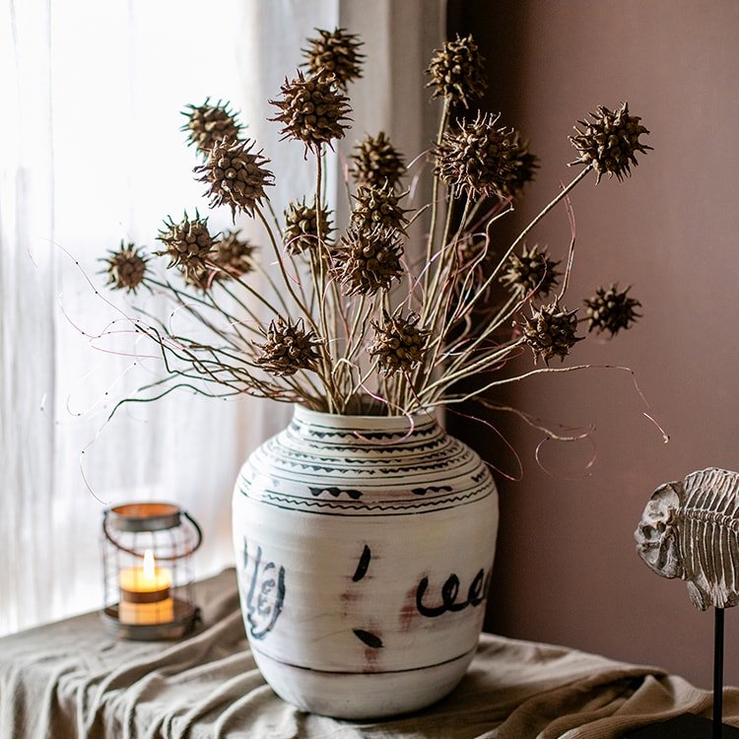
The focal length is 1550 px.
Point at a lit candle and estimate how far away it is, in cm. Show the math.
Location: (146, 593)
Edge pixels: (145, 624), (147, 549)
Apparent span = √((147 − 145)² + (624 − 549)²) = 75 px
Actual span ≈ 9.5 cm
Depth = focal length × actual span / apparent span = 1550 × 9.5 / 75 = 196.3 cm
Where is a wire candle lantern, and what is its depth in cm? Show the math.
Location: (149, 571)
Edge pixels: (147, 503), (151, 638)
Apparent span = √((151 − 147)² + (638 − 503)²) = 135 px
Actual span ≈ 17.5 cm
Depth = focal length × actual span / apparent span = 1550 × 17.5 / 135 = 200.9 cm
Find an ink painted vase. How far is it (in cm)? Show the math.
Location: (364, 561)
Edge pixels: (361, 717), (367, 416)
Apparent span = √((367 − 361)² + (717 − 416)²) = 301 px
Actual span ≈ 32.8 cm
Depth = focal length × actual span / apparent span = 1550 × 32.8 / 301 = 168.9 cm
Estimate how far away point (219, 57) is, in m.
2.068
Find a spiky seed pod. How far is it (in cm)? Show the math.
Location: (477, 158)
Edge pixels: (447, 131), (507, 185)
Apparent span = √((507 − 447)² + (185 − 131)²) = 81 px
Actual span ≈ 8.2 cm
Depth = focal length × actual span / apparent span = 1550 × 8.2 / 81 = 156.9 cm
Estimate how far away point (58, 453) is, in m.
1.988
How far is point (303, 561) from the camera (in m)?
1.666
